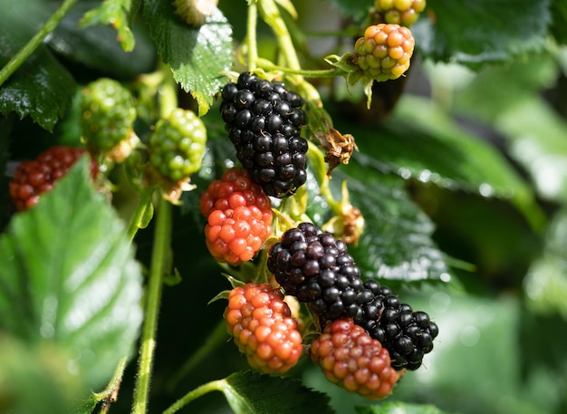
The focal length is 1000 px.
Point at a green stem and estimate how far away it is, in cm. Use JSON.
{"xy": [302, 71], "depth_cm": 21.4}
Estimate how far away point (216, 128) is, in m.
0.244
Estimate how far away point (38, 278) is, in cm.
16.6
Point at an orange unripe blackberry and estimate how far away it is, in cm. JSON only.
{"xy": [263, 328], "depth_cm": 19.2}
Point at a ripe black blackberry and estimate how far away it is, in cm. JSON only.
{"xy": [266, 132], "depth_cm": 20.5}
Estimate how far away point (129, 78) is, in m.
0.268
